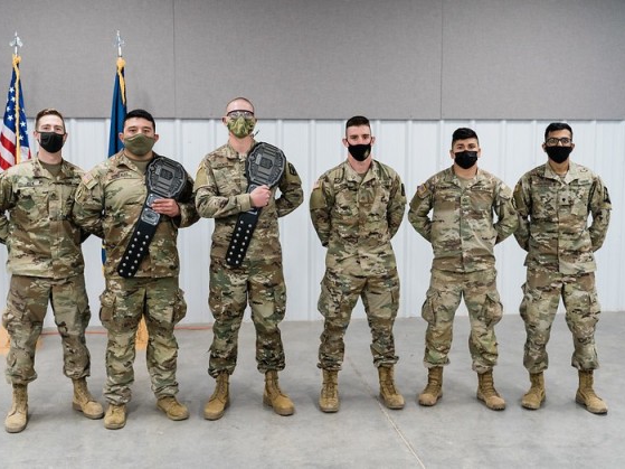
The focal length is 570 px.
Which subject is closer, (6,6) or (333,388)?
(333,388)

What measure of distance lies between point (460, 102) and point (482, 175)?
2431 millimetres

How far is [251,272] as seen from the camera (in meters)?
3.27

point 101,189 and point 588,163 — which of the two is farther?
point 588,163

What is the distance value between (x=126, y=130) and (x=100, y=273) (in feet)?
8.53

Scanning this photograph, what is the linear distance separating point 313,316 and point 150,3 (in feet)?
10.9

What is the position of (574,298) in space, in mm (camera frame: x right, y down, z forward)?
(1554, 379, 3432)

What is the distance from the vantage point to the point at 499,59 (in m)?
5.73

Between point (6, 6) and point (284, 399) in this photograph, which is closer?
point (284, 399)

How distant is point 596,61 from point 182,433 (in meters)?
5.35

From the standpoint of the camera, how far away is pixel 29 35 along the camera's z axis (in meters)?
5.07

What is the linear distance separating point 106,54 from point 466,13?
3.46 meters

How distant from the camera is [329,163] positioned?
18.3 ft

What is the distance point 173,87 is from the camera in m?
5.29

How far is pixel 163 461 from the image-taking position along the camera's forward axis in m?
2.80

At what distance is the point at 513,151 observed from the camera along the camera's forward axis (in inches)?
231

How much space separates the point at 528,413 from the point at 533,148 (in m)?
3.29

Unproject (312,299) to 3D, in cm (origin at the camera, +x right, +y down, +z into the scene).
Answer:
(0, 65, 569)

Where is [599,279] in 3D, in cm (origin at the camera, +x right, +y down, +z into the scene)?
(303, 47, 611)

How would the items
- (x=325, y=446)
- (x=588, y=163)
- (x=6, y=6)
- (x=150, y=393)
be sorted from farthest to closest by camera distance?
1. (x=588, y=163)
2. (x=6, y=6)
3. (x=150, y=393)
4. (x=325, y=446)

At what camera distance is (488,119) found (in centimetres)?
578

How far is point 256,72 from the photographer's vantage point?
17.7ft

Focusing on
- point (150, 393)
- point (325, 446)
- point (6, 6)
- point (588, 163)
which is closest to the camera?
point (325, 446)
